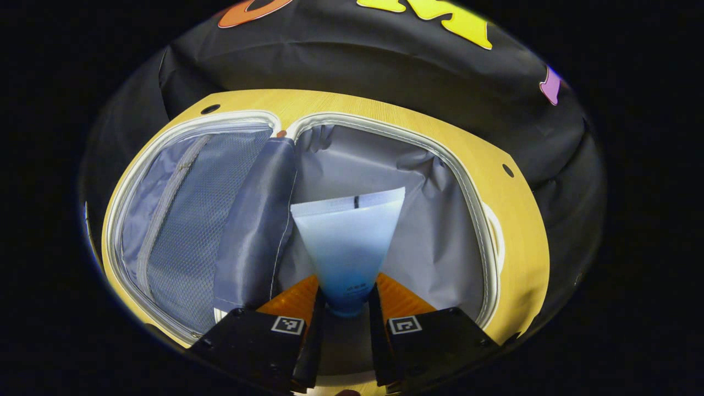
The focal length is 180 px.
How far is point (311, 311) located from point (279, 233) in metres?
0.07

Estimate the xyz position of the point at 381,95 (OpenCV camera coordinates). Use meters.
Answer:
(0.078, -0.305, 0.368)

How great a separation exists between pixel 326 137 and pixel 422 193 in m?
0.14

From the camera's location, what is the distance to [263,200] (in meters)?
0.11

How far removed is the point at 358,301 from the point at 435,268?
10.0cm

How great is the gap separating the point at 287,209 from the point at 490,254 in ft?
0.63

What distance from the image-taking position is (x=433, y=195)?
20.6cm

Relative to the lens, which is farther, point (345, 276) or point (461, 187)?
point (461, 187)

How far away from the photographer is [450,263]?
15.1 cm

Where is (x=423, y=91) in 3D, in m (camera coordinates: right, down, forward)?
(0.185, -0.313, 0.334)

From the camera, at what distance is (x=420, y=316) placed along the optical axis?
6.3 centimetres

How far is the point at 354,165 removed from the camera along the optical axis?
0.717 feet

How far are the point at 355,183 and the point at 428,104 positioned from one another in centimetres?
37.4

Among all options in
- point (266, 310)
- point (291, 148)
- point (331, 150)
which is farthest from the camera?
point (331, 150)

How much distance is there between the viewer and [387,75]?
308 millimetres

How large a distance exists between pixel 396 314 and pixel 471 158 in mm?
416

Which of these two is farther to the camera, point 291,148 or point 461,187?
point 461,187

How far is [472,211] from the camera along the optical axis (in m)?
0.15

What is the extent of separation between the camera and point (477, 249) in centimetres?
13.2

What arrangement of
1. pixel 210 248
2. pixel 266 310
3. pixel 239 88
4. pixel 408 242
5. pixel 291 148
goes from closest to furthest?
1. pixel 266 310
2. pixel 210 248
3. pixel 291 148
4. pixel 408 242
5. pixel 239 88

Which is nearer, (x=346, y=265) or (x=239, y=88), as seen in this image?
(x=346, y=265)

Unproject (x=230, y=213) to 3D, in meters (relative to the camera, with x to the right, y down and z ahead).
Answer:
(-0.084, 0.011, 0.100)

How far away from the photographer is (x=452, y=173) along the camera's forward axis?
0.619 ft
